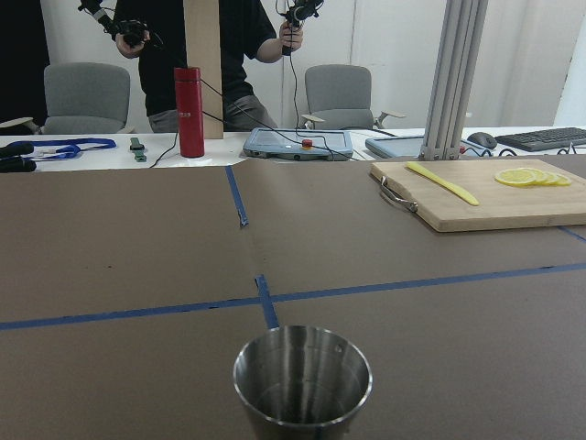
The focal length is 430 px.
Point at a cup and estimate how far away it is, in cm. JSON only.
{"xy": [302, 379], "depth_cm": 17.3}
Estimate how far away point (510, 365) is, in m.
0.319
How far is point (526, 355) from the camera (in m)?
0.330
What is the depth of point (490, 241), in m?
0.506
